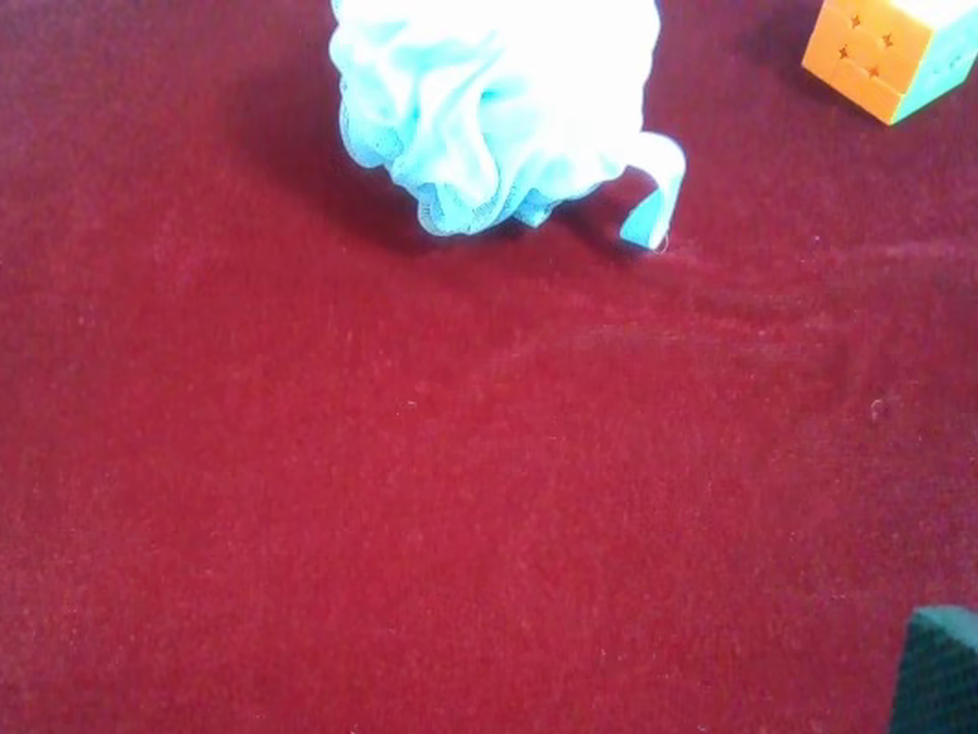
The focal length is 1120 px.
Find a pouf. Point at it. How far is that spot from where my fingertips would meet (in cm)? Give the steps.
Where the fingertips would meet: at (427, 706), depth ≈ 12.0 cm
Pouf: at (497, 102), depth ≈ 44.7 cm
Ahead = object depth − fingertip depth = 44.7 − 12.0 = 32.7 cm
Right of the fingertips ≈ 3.7 cm
Down from the fingertips ≈ -16.4 cm
Straight-line distance = √(ahead² + right² + down²) = √(32.7² + 3.7² + (-16.4)²) = 36.8 cm
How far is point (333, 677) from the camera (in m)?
0.382
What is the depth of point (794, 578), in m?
0.407
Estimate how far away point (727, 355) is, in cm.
46.4
